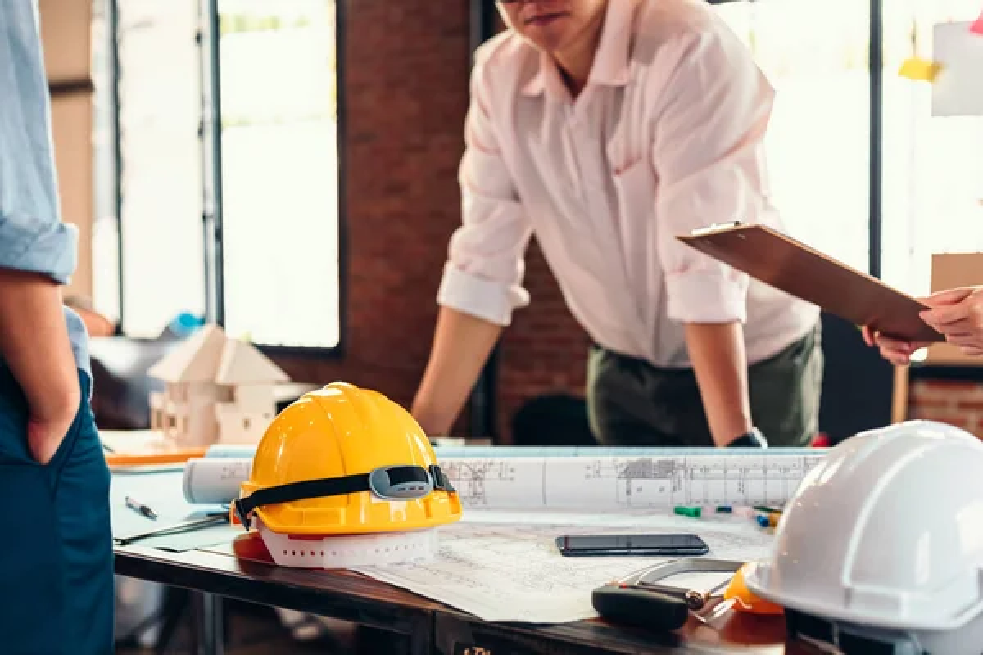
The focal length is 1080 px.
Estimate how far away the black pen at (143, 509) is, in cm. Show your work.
Edges: (124, 500), (157, 517)
Real size parallel to the image plane: about 4.8 cm
Apparent size = sqrt((157 - 124)^2 + (517 - 500)^2) = 37 px
Distance from the camera = focal length * real size / apparent size = 1080 * 4.8 / 37 = 140.1 cm
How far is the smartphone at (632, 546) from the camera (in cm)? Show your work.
Edges: (555, 544), (708, 545)
Real size parallel to the image plane: about 15.5 cm
Apparent size = sqrt((708 - 555)^2 + (545 - 544)^2) = 153 px
Distance from the camera = focal length * real size / apparent size = 1080 * 15.5 / 153 = 109.4 cm
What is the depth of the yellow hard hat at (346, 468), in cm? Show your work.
Edges: (233, 504), (461, 504)
Real size parallel to the image plane: about 22.2 cm
Apparent size = 461 - 233 = 228 px
Distance from the camera = focal length * real size / apparent size = 1080 * 22.2 / 228 = 105.2 cm
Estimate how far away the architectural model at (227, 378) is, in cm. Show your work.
Edges: (148, 374), (288, 375)
Real size parallel to the image plane: about 24.6 cm
Apparent size = sqrt((288 - 148)^2 + (375 - 374)^2) = 140 px
Distance from the camera = focal length * real size / apparent size = 1080 * 24.6 / 140 = 189.8 cm
